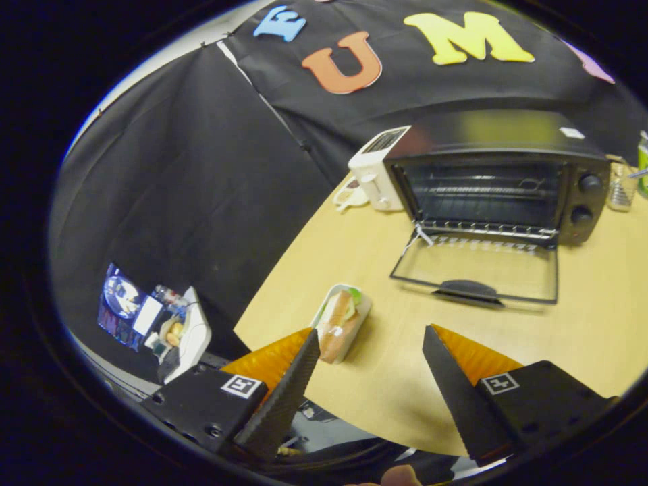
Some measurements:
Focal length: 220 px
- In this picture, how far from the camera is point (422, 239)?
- Roughly 40.9 centimetres from the viewpoint.
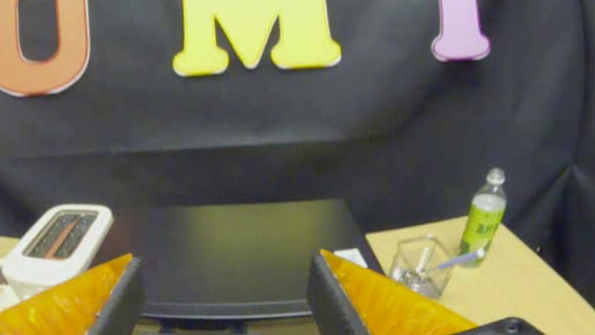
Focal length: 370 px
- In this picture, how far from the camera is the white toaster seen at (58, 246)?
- Roughly 40.2 centimetres from the viewpoint.
